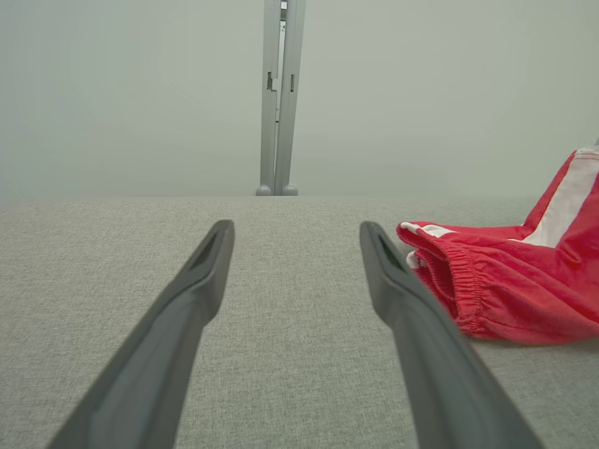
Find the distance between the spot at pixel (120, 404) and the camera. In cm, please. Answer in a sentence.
The z-distance from the camera to the spot at pixel (120, 404) is 5.1 centimeters.

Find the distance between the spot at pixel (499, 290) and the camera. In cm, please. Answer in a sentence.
The z-distance from the camera to the spot at pixel (499, 290) is 22.8 centimeters.

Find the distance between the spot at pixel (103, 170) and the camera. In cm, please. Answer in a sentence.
The z-distance from the camera to the spot at pixel (103, 170) is 65.8 centimeters.

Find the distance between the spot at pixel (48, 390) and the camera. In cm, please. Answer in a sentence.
The z-distance from the camera to the spot at pixel (48, 390) is 17.8 centimeters.

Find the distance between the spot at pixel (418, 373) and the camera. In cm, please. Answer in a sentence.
The z-distance from the camera to the spot at pixel (418, 373) is 6.8 centimeters.

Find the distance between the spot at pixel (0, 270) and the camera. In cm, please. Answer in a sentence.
The z-distance from the camera to the spot at pixel (0, 270) is 25.7 centimeters.

